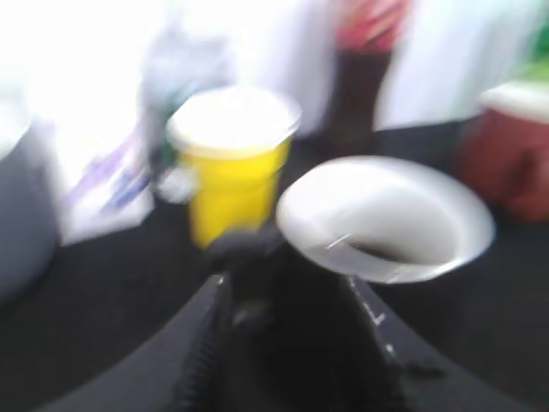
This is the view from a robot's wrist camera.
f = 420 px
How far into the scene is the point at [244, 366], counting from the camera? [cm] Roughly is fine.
20 cm
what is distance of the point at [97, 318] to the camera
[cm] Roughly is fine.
23 cm
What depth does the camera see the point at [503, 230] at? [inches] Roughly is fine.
13 in
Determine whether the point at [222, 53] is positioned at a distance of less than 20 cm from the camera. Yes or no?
no
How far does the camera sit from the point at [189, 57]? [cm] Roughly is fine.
30 cm
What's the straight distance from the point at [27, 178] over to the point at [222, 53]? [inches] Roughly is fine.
6 in
